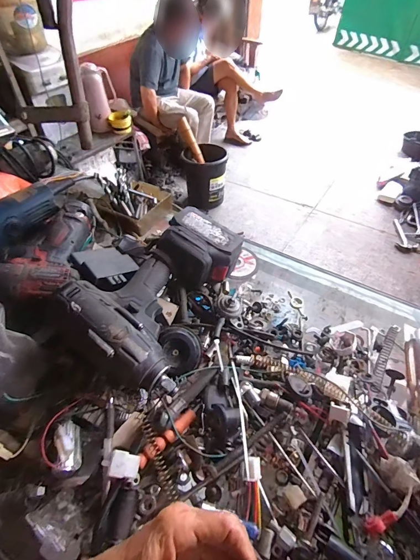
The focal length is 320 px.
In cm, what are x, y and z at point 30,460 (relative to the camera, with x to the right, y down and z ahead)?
(-19.8, 19.9, 35.3)

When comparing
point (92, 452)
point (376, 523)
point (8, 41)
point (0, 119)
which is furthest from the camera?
point (8, 41)

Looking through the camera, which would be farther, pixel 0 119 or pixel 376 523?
pixel 0 119

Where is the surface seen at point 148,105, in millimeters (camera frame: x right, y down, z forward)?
(-402, -1141, 2090)

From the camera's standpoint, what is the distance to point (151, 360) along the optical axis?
0.35 m

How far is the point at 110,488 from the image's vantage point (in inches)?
12.56

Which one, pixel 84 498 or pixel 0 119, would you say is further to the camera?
pixel 0 119

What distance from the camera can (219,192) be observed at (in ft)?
7.26

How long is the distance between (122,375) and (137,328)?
0.247 ft

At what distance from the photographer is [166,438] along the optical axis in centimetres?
35.5

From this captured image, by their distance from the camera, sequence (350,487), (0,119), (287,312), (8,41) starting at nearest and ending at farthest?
(350,487)
(287,312)
(0,119)
(8,41)

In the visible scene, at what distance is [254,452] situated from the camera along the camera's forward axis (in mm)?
347

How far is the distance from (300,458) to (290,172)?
251.0 cm

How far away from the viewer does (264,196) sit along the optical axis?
2.38 m

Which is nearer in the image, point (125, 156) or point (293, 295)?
point (293, 295)

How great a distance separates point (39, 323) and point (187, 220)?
0.798 feet

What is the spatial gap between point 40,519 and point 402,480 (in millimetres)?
351

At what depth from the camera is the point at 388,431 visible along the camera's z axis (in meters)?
0.34

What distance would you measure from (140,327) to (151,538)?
7.66 inches

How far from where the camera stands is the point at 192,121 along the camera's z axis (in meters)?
2.18

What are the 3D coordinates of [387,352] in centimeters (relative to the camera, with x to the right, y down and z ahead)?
(23.9, 9.8, 43.1)

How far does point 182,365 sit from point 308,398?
0.16 m

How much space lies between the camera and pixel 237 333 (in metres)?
0.45
